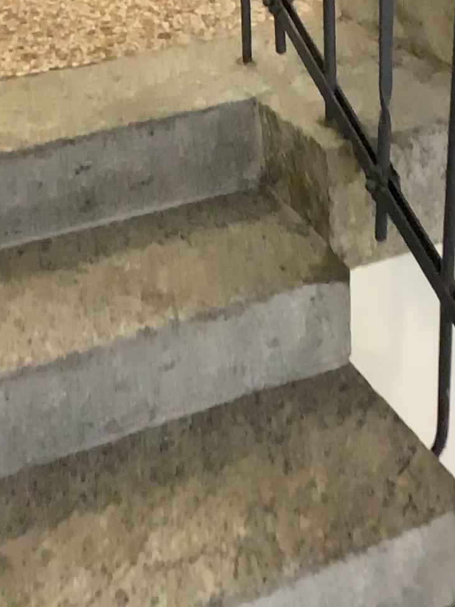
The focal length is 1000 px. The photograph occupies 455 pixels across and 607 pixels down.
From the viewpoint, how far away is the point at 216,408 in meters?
1.35

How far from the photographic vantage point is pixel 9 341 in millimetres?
1257

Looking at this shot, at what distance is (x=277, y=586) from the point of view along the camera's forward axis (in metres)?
1.12

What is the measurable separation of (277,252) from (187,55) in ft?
1.55

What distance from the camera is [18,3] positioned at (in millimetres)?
2046

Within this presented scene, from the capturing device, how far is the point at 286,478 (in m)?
1.24

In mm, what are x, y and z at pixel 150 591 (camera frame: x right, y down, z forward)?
(-81, 303, 1107)

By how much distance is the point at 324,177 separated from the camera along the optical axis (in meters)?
1.37

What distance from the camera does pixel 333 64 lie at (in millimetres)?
1577

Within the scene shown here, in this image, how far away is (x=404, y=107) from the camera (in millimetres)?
1464

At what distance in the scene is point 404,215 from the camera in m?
1.17

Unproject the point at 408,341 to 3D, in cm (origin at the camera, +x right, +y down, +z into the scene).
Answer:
(28, 6, 155)

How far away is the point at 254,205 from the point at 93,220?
0.79 feet

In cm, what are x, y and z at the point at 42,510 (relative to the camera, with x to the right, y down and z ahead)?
(-22, 24, 122)
